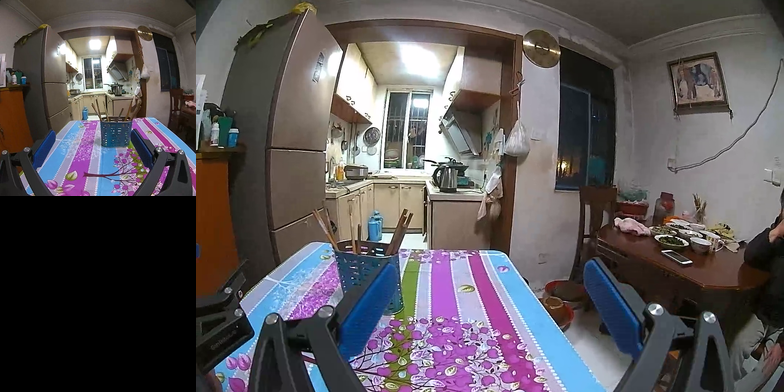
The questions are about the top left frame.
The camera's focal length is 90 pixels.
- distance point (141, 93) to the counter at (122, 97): 1.2 feet
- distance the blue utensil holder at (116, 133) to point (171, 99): 6.0 feet
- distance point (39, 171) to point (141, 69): 5.9 feet
